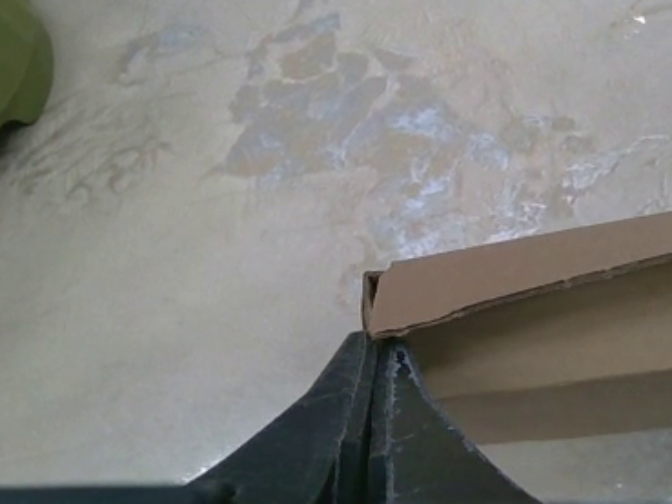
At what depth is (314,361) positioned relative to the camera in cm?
29.2

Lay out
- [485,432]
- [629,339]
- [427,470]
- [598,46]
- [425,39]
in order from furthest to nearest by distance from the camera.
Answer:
[425,39] → [598,46] → [485,432] → [629,339] → [427,470]

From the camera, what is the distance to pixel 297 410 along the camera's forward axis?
0.343ft

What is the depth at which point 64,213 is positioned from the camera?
341mm

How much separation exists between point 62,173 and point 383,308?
25.1cm

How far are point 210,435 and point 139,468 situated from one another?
0.032 meters

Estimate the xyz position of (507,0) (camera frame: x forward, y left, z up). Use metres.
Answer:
(0.316, -0.078, 0.115)

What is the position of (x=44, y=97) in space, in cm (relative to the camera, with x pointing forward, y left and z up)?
(35.9, 14.0, 7.5)

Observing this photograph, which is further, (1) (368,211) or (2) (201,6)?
(2) (201,6)

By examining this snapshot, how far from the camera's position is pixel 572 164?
287 mm

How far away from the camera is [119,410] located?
30.7 centimetres

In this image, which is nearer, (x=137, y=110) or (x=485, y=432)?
(x=485, y=432)

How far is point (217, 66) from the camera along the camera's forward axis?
34.4 centimetres

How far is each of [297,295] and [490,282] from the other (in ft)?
0.562

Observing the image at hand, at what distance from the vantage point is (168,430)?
0.983ft

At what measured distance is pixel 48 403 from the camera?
1.038ft

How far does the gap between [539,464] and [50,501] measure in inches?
9.84

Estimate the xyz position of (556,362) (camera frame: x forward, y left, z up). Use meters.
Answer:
(0.140, -0.045, -0.022)

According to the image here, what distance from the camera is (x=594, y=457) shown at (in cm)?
25.5

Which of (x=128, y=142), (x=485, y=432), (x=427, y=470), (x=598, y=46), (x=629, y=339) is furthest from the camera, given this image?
(x=128, y=142)

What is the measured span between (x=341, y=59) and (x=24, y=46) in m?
0.141

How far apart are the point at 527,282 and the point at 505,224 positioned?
15.9 cm

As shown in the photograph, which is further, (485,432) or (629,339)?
(485,432)
